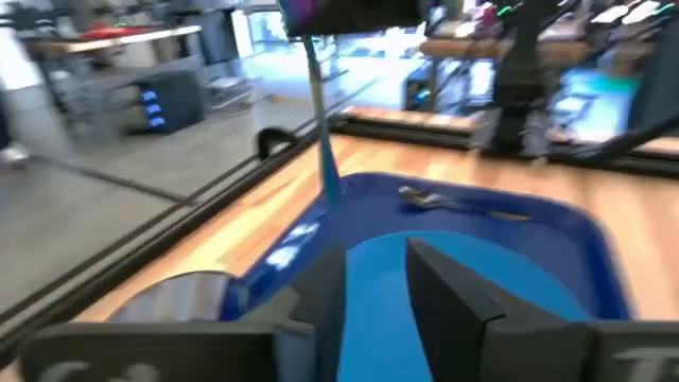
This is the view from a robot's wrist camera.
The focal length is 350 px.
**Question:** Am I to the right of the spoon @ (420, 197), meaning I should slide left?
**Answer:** No.

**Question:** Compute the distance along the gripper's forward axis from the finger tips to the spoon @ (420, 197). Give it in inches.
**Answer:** 15.0 inches.

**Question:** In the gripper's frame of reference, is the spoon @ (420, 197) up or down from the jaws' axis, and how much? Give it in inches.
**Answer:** Down: 4.8 inches.

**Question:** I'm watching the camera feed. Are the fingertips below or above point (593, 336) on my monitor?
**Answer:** Above.

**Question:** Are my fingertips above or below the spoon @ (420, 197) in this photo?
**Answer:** Below.

